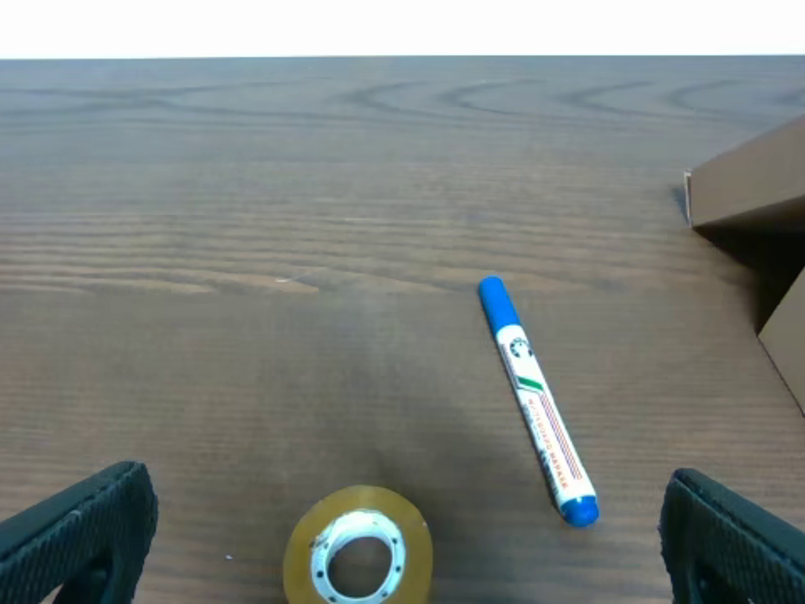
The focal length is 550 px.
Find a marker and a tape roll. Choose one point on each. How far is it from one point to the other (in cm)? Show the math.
Marker: at (560, 463), depth ≈ 23.3 cm
Tape roll: at (359, 512), depth ≈ 21.6 cm
Gap across the image ≈ 8.6 cm
Depth gap = 23.3 - 21.6 = 1.7 cm
Distance = √(gap across the image² + depth gap²) = √(8.6² + 1.7²) = 8.8 cm
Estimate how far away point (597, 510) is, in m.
0.221
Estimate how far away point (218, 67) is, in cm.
54.2
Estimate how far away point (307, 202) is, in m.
0.387
